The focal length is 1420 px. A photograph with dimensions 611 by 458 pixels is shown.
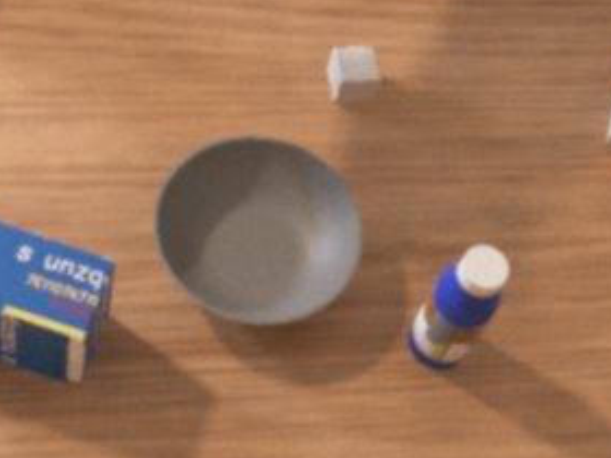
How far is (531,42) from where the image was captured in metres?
1.16

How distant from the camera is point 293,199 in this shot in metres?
1.04

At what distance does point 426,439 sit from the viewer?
98.3cm

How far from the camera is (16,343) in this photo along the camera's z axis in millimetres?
921

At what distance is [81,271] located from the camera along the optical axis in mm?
906
